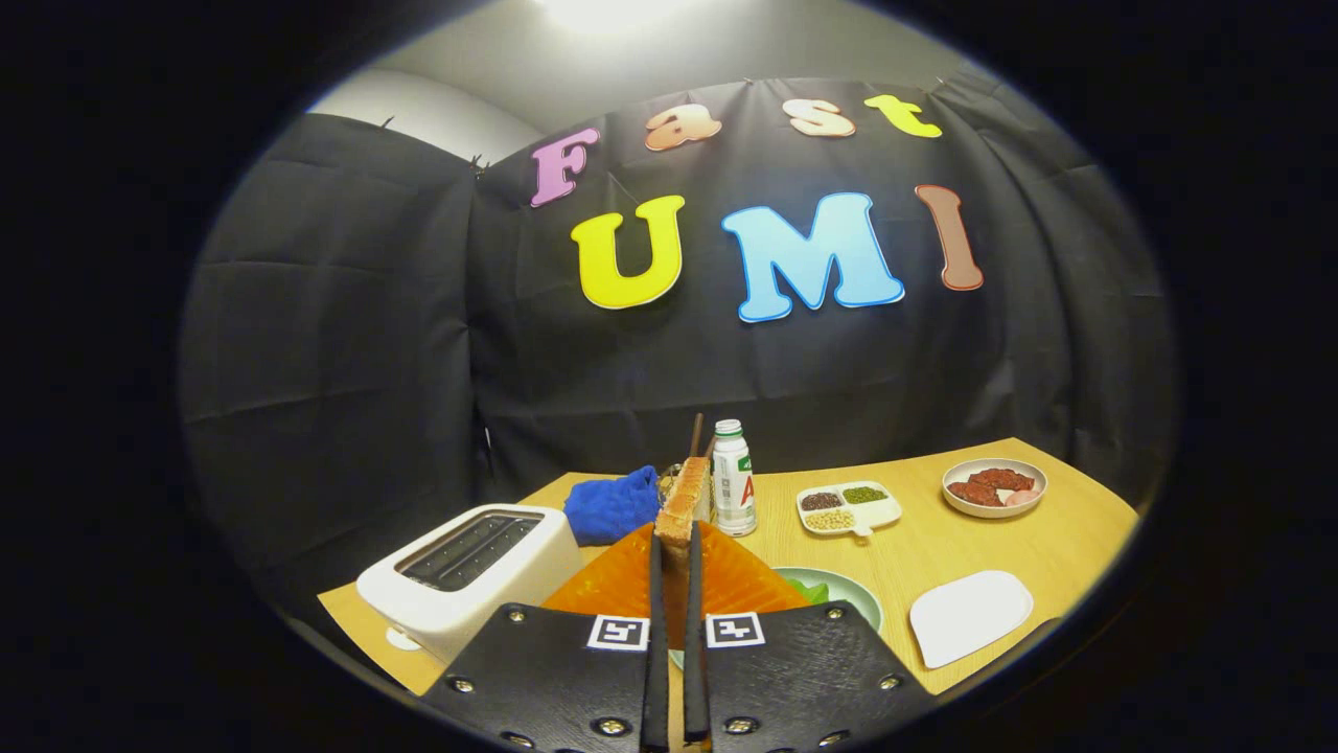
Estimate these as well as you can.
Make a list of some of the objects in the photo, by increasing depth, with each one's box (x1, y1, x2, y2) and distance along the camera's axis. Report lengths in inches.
- white toaster: [356, 504, 582, 665], 5.7 in
- pale green plate: [669, 567, 884, 669], 10.8 in
- white divided plate: [795, 481, 902, 537], 17.0 in
- white bottle: [712, 419, 757, 537], 18.4 in
- blue cloth: [564, 465, 660, 546], 19.5 in

